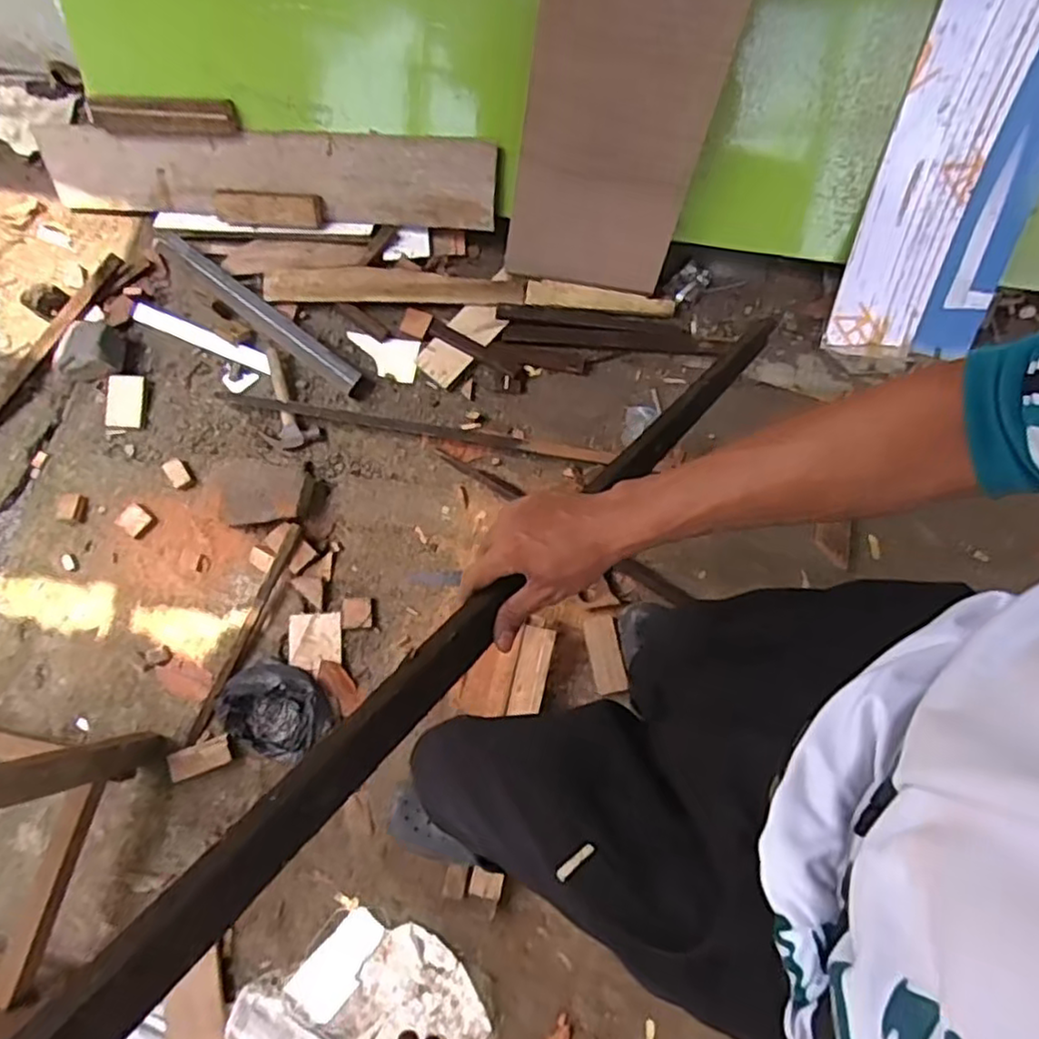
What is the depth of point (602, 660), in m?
1.338
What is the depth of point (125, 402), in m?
1.447
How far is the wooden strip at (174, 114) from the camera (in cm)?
137.6
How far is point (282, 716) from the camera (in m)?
1.253
